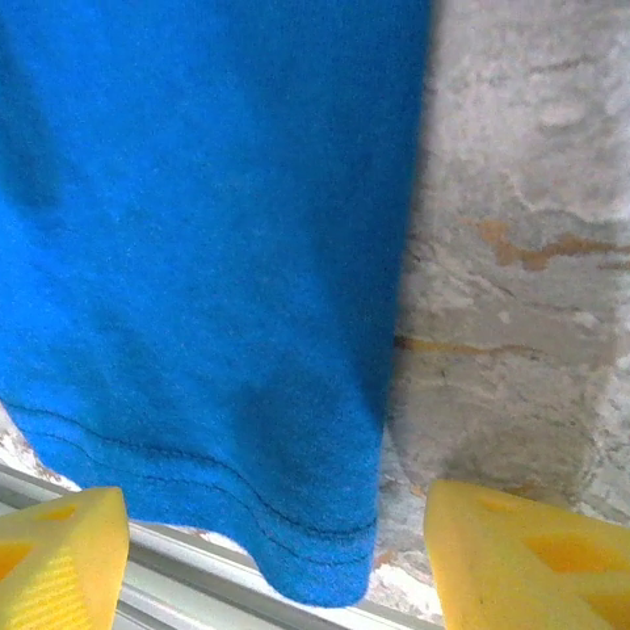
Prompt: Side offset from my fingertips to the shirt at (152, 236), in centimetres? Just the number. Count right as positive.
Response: -2.5

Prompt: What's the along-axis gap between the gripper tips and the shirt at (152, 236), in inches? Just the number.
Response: 1.2

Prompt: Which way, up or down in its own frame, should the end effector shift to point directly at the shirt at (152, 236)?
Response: up

